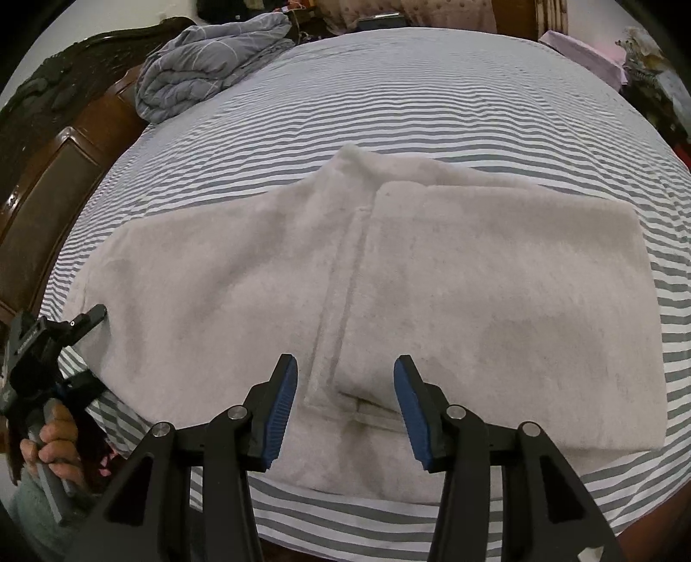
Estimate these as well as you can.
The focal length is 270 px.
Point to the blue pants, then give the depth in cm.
No blue pants in view, so I can't say.
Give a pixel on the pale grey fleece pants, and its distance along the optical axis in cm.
x=389, y=281, 16 cm
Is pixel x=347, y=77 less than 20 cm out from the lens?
nope
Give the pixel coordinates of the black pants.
This photo doesn't show any black pants.
